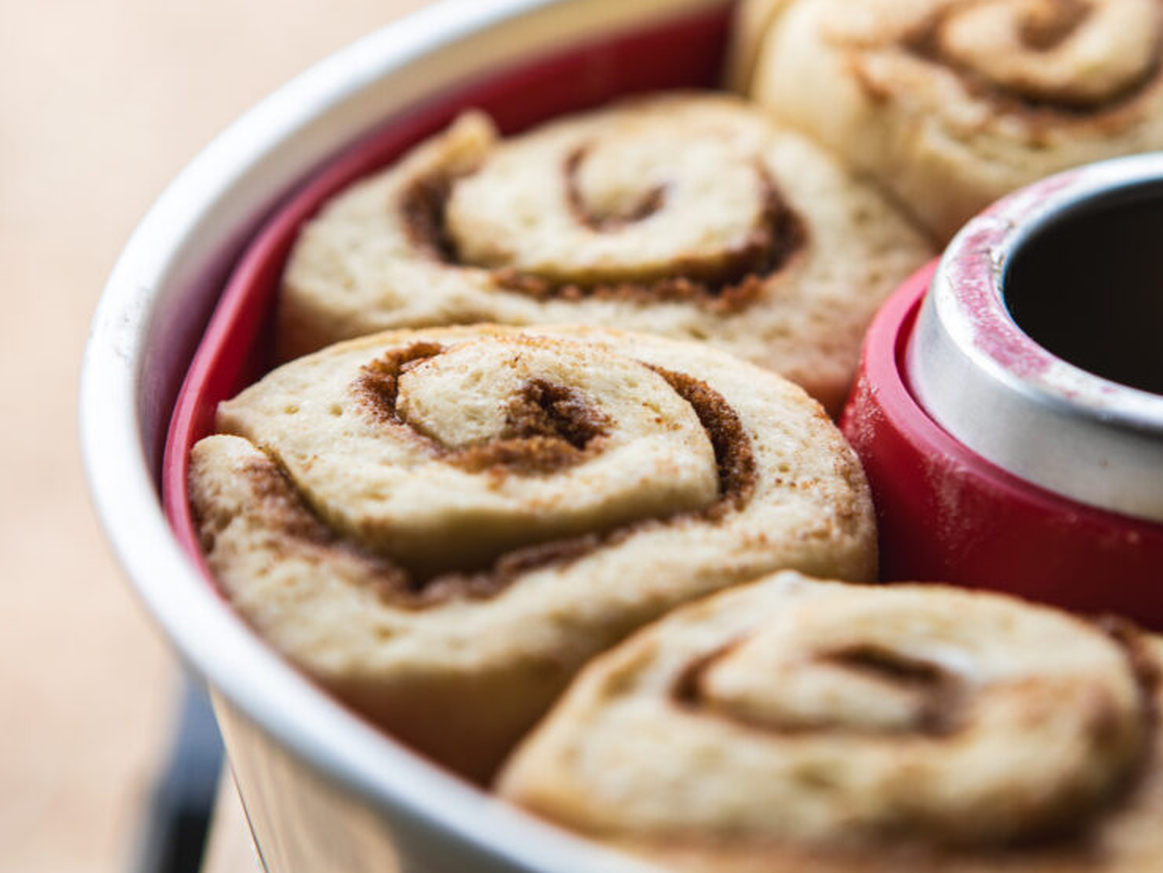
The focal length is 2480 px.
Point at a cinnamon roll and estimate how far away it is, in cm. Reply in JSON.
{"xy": [508, 512], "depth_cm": 27.8}
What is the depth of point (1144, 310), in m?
0.332
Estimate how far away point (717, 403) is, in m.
0.300
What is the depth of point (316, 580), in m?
0.274
